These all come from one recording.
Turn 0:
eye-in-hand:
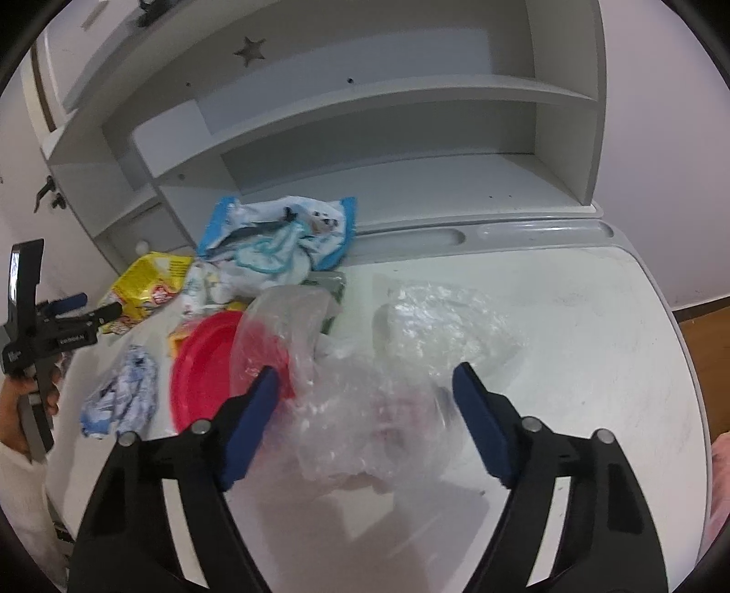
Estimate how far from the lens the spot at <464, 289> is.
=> About 195 millimetres from the camera.
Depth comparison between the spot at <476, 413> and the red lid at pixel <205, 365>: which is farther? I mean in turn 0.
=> The red lid at pixel <205, 365> is further.
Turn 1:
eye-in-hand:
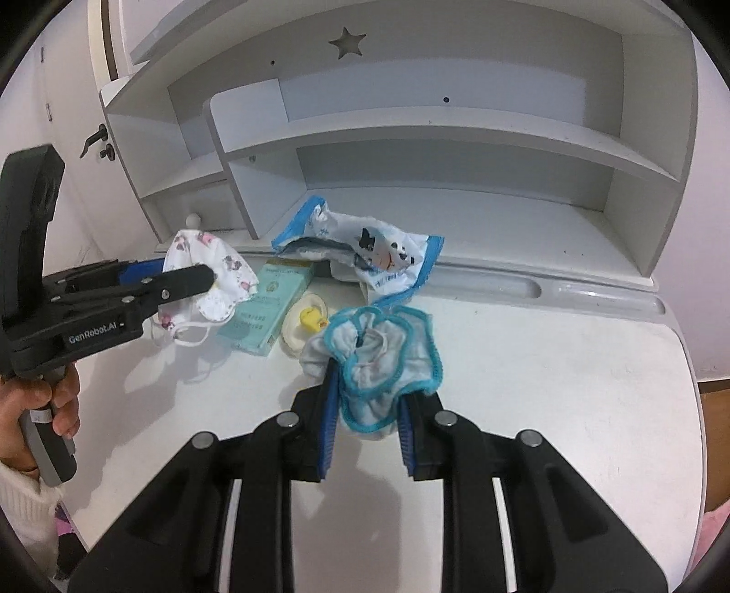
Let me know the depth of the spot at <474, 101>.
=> Looks like 261 millimetres.
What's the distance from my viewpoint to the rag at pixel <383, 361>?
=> The depth is 104 millimetres.
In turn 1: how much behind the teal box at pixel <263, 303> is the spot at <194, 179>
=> The spot at <194, 179> is 55 millimetres farther back.
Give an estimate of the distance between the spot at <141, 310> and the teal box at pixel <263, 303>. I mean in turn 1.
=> roughly 131 millimetres
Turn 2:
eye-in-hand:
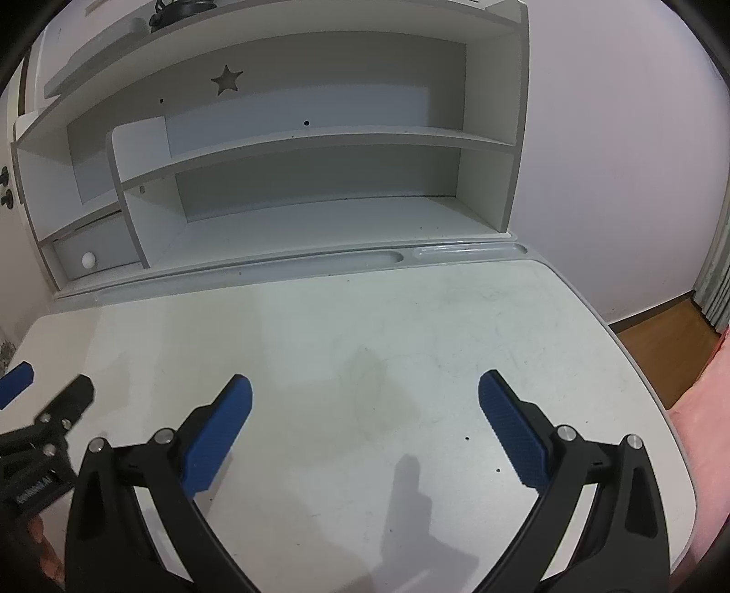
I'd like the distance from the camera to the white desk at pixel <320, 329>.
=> Approximately 211 millimetres.
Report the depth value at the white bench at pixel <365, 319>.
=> Roughly 219 millimetres.
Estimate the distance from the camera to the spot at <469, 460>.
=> Looks like 129 millimetres.
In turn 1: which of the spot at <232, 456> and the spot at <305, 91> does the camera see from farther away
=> The spot at <305, 91> is the farther one.
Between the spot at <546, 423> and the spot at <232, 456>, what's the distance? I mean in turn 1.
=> That's roughly 174 millimetres.
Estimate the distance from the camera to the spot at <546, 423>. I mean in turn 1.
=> That's 139 millimetres.
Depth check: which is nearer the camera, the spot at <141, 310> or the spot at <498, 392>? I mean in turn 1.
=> The spot at <141, 310>, by the look of it.
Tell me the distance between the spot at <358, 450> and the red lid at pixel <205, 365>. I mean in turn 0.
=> Looks like 107 millimetres.
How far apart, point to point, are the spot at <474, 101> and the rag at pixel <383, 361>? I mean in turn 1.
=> Best guess: 334 millimetres.
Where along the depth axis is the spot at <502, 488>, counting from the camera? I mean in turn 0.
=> 107 millimetres or so.
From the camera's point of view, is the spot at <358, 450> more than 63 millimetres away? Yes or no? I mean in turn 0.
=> yes
